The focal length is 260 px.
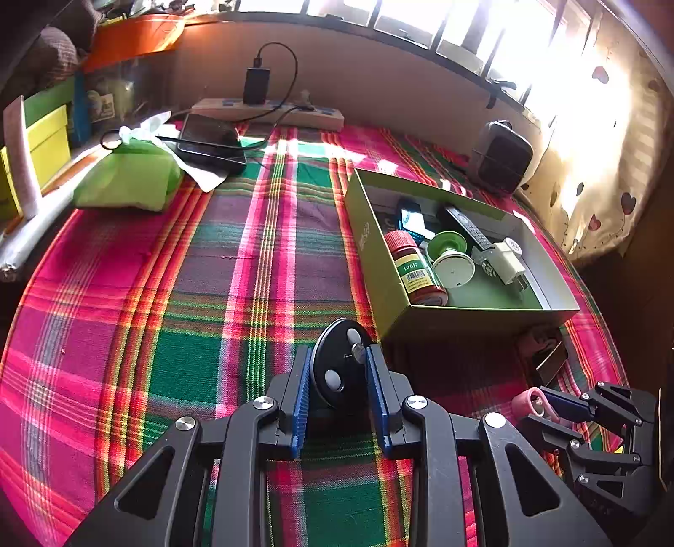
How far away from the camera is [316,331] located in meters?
0.143

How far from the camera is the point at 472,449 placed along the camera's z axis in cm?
6.2

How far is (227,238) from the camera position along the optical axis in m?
0.170

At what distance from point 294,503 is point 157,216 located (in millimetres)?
213

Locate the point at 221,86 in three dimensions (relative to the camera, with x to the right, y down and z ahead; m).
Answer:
(-0.236, -0.412, 0.378)

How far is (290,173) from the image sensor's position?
0.239 metres

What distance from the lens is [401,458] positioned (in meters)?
0.066

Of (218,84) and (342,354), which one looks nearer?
(342,354)

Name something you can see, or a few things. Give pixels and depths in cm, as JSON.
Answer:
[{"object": "white plug", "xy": [508, 263], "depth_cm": 21.4}, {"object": "plaid-covered worktop", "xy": [177, 320], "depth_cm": 12.4}, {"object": "remote", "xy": [468, 225], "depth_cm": 22.5}, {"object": "green box", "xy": [375, 269], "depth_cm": 15.9}, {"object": "red-capped bottle", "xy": [415, 269], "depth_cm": 14.6}, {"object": "green-and-white spool", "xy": [451, 257], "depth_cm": 16.9}]

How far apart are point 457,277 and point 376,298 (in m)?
0.073

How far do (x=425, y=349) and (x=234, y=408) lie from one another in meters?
0.116

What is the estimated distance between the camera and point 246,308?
14.1 centimetres

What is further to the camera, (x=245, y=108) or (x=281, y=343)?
(x=245, y=108)

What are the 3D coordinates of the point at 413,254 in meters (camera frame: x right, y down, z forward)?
(0.047, -0.020, 0.154)

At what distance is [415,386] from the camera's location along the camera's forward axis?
136 mm

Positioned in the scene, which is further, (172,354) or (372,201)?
(372,201)

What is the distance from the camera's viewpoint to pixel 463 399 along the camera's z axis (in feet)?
0.449

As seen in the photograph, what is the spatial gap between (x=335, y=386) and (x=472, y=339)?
115 millimetres
